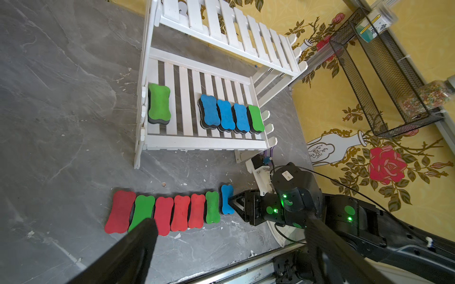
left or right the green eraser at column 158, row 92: left
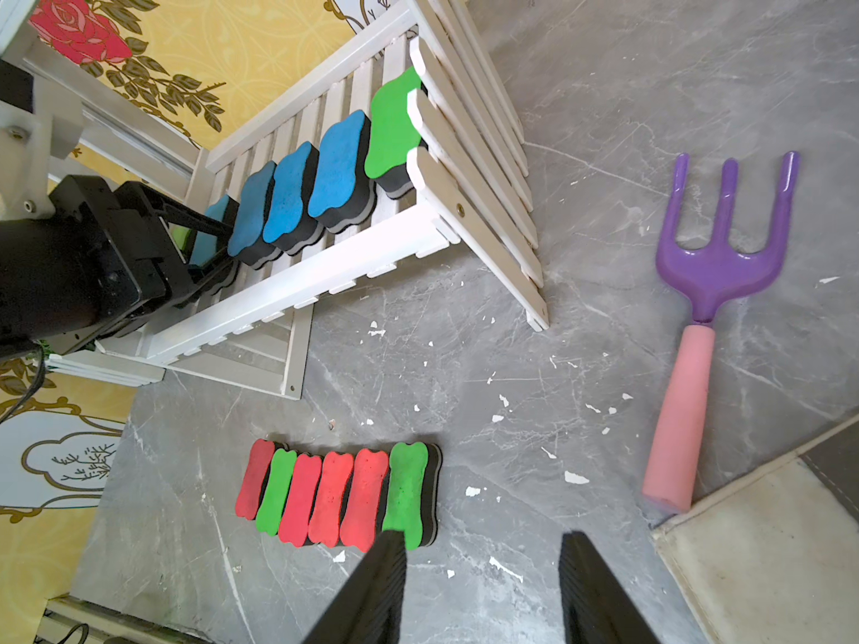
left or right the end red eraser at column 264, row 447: left
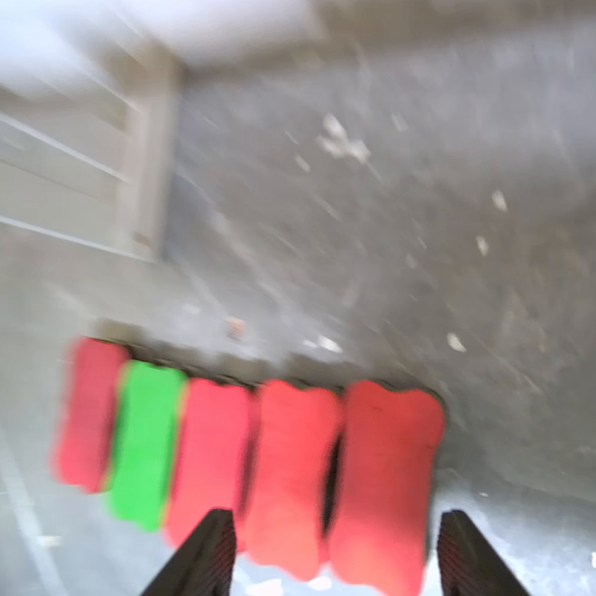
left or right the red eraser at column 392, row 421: right
